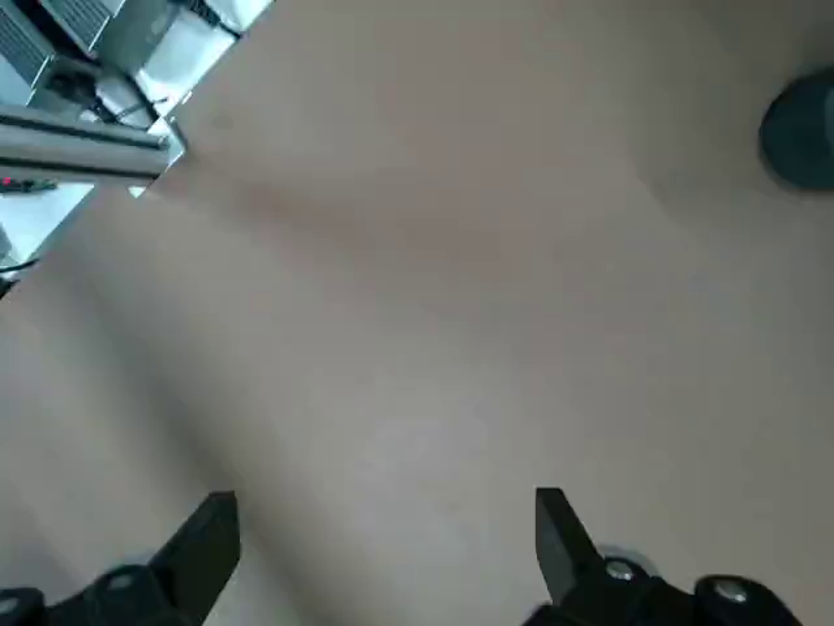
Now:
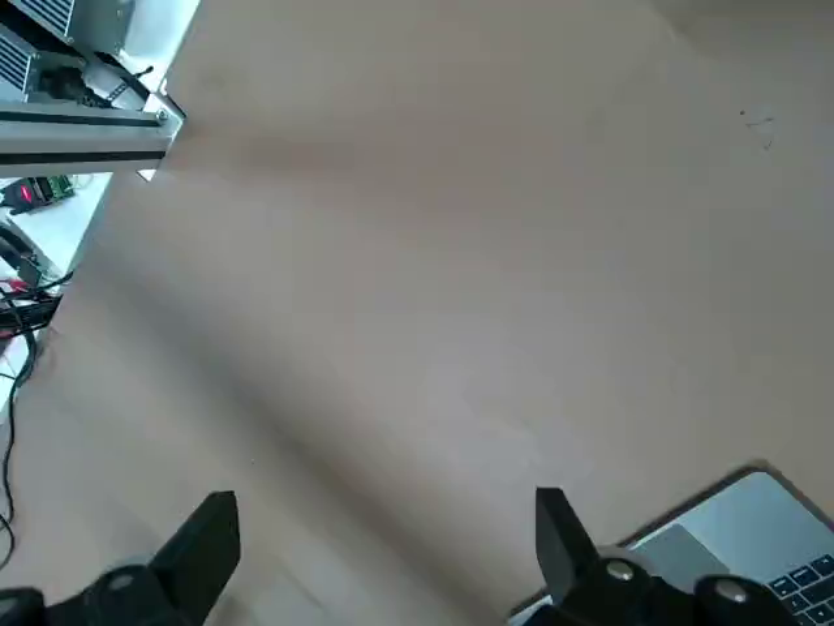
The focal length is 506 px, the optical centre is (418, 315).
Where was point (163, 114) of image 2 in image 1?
[166, 139]
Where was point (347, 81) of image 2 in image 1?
[350, 156]
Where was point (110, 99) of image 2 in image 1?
[119, 116]
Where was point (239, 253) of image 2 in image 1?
[208, 286]
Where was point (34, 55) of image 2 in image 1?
[52, 57]
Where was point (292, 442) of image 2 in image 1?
[218, 480]
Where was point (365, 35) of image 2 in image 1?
[376, 120]
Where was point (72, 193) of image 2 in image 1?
[52, 187]
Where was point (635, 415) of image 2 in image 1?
hidden
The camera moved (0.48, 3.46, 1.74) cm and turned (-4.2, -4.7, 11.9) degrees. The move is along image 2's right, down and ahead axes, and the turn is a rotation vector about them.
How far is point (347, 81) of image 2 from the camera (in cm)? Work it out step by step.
In image 1: (350, 156)
Lens distortion: small
Without the rotation = (350, 156) rotated by (4.2, 4.7, -11.9) degrees = (355, 130)
Shift in y = 130 - 81 = 49 px
Pixels from centre = 130 - 315 = -185 px
Depth = (focal length * move down - pixels from centre * move ahead) / shift = (506 * 3.46 - (-185) * 1.74) / 49 = (1750.76 - (-321.9)) / 49 = 2072.66 / 49 = 42.3 cm
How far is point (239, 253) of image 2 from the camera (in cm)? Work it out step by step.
In image 1: (208, 286)
Lens distortion: small
Without the rotation = (208, 286) rotated by (4.2, 4.7, -11.9) degrees = (249, 289)
Shift in y = 289 - 253 = 36 px
Pixels from centre = 289 - 315 = -26 px
Depth = (focal length * move down - pixels from centre * move ahead) / shift = (506 * 3.46 - (-26) * 1.74) / 36 = (1750.76 - (-45.24)) / 36 = 1796 / 36 = 49.9 cm
